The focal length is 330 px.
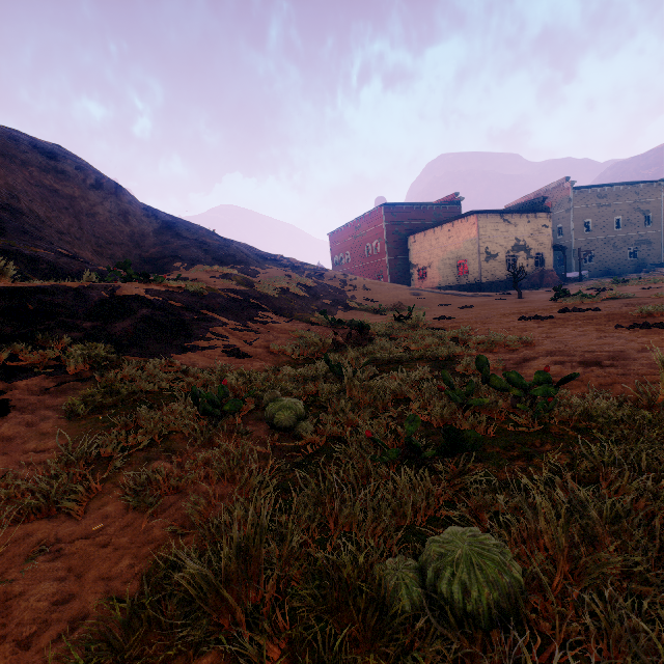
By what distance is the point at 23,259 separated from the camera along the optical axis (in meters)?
7.14

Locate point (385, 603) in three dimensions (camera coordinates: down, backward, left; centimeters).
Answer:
(89, -109, -18)

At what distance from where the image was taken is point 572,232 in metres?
41.8

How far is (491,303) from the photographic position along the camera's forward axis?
15383 millimetres

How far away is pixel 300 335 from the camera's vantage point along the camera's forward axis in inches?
302

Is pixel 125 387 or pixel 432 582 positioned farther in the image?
pixel 125 387

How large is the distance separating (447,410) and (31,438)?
10.9 feet

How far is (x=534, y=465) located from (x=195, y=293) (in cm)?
778

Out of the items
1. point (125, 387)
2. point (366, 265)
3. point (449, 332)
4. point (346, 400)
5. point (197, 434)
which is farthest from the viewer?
point (366, 265)

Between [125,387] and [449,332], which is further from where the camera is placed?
[449,332]

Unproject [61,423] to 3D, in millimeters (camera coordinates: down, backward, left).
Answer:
(793, -2867, 2334)

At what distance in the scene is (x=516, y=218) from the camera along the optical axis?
103 feet

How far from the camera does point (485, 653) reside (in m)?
1.00

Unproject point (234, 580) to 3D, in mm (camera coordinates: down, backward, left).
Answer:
(907, -1212, 354)

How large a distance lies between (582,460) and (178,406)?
3.15 m

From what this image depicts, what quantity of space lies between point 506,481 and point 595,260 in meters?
53.0

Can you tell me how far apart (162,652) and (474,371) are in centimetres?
374

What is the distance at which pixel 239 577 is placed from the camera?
1.22m

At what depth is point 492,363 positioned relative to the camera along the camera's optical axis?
14.0 feet

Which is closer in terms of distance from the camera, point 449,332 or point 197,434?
point 197,434

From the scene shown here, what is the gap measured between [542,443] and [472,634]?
5.08 ft

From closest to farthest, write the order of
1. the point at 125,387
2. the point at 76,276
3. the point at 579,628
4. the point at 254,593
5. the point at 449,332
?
1. the point at 579,628
2. the point at 254,593
3. the point at 125,387
4. the point at 449,332
5. the point at 76,276

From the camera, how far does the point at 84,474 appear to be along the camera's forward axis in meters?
2.22
